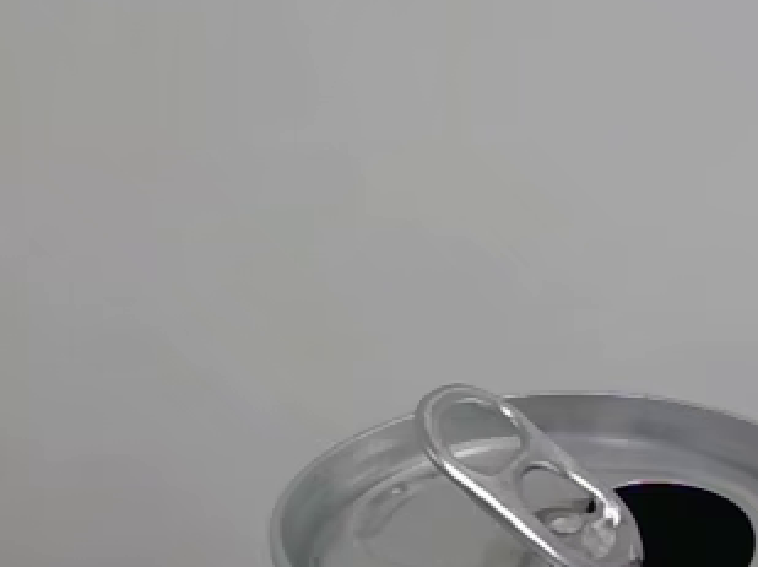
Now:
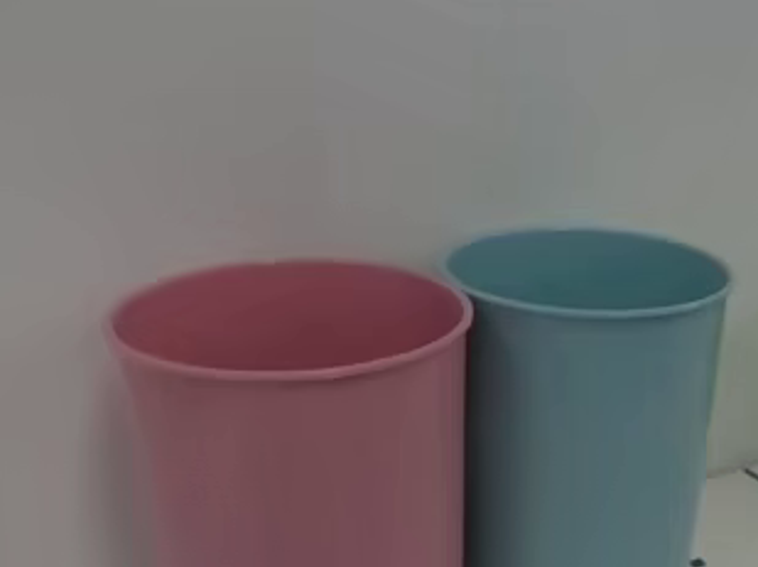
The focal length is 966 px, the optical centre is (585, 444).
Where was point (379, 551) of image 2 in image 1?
out of view
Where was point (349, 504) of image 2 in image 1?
out of view
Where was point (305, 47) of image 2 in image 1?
[121, 411]
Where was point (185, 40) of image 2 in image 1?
out of view
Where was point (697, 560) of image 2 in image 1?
out of view
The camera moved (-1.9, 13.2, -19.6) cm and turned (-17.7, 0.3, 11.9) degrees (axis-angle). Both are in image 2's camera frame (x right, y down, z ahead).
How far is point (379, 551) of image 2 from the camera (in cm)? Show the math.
Same point in image 1: out of view, so can't triangulate
Depth by eye: about 44.4 cm
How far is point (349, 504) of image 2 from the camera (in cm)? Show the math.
Same point in image 1: out of view, so can't triangulate
Depth by eye: about 42.4 cm
